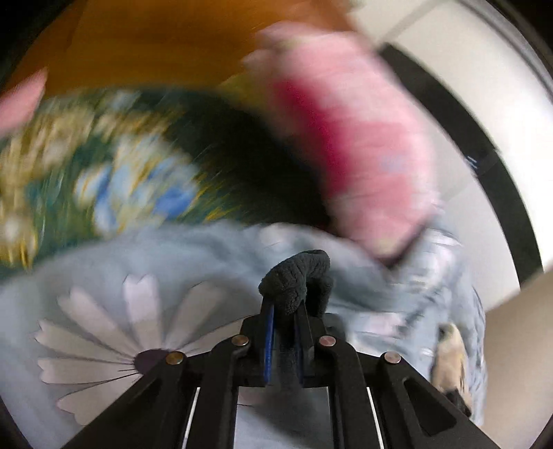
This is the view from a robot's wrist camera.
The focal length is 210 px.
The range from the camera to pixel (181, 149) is 34 cm.
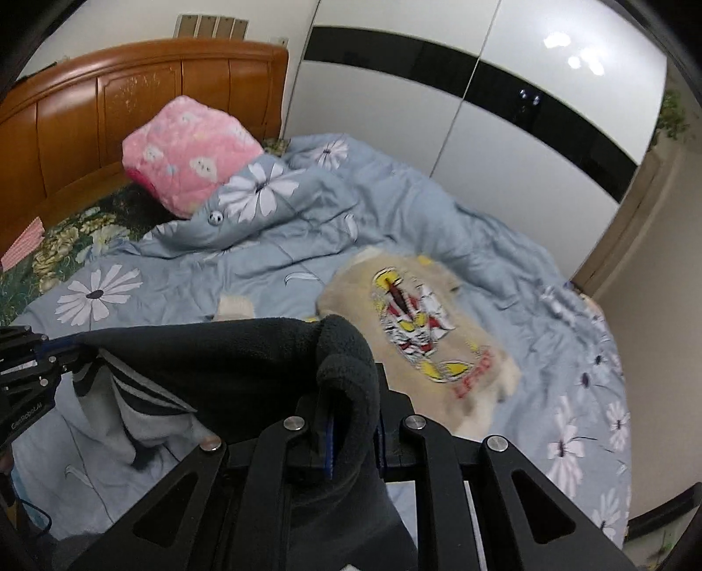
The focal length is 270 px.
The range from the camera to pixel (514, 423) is 40 cm.
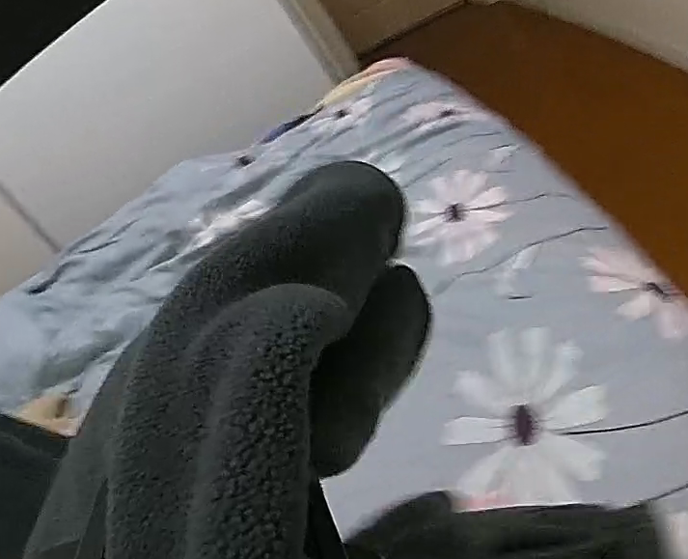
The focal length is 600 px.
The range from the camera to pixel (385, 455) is 59 cm.
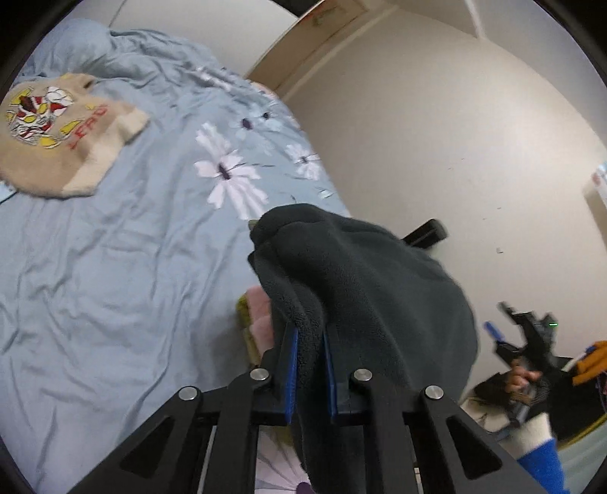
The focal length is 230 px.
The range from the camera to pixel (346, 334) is 12 cm.
